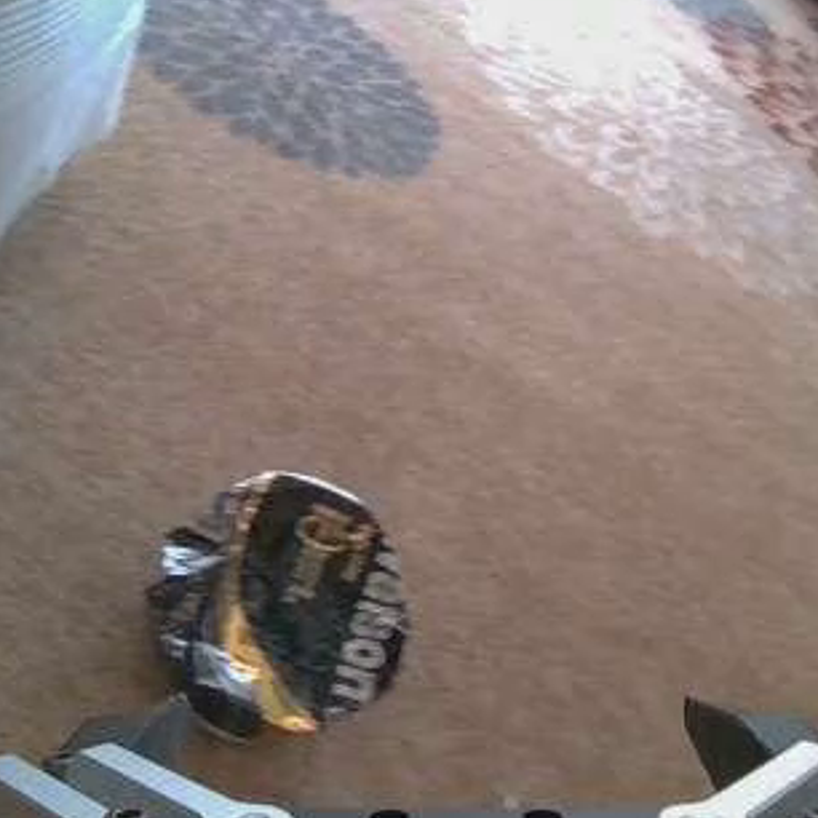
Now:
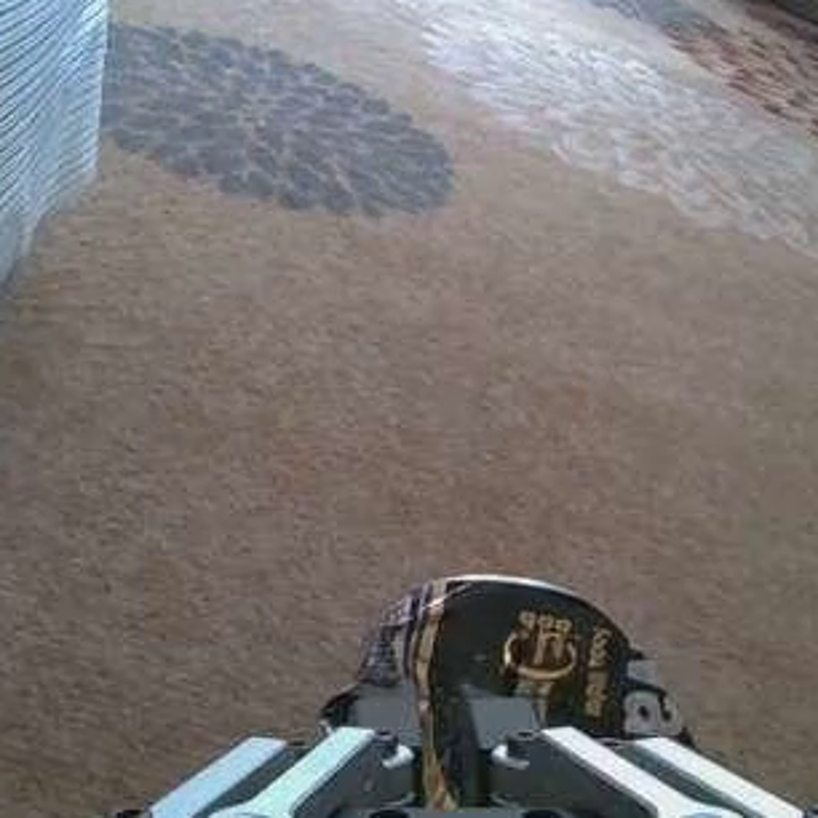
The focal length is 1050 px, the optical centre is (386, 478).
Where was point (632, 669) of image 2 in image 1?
[380, 557]
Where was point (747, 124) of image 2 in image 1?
[745, 141]
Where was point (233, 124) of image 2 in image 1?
[257, 68]
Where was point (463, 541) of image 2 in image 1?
[326, 451]
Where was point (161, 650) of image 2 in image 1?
[84, 477]
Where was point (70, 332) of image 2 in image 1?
[76, 233]
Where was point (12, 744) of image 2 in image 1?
out of view
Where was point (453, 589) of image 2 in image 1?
[275, 479]
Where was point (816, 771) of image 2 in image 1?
[523, 664]
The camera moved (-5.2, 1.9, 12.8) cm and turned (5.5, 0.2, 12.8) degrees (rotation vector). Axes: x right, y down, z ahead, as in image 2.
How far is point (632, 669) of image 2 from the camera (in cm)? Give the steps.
Match in image 1: (380, 557)
Lens distortion: small
Corrected for the turn = (380, 557) rotated by (-5.5, -0.2, -12.8) degrees = (405, 658)
Shift in x = 405 - 632 = -227 px
Pixels from centre = 405 - 386 = 19 px
Depth = (focal length * move right - pixels from centre * move ahead) / shift = (1050 * (-5.2) - 19 * 12.8) / (-227) = (-5460 - 243.2) / (-227) = -5703.2 / (-227) = 25.1 cm
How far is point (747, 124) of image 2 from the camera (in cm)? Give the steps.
Match in image 1: (745, 141)
Lens distortion: small
Corrected for the turn = (745, 141) rotated by (-5.5, -0.2, -12.8) degrees = (661, 181)
Shift in x = 661 - 747 = -86 px
Pixels from centre = 661 - 386 = 275 px
Depth = (focal length * move right - pixels from centre * move ahead) / shift = (1050 * (-5.2) - 275 * 12.8) / (-86) = (-5460 - 3520) / (-86) = -8980 / (-86) = 104.4 cm
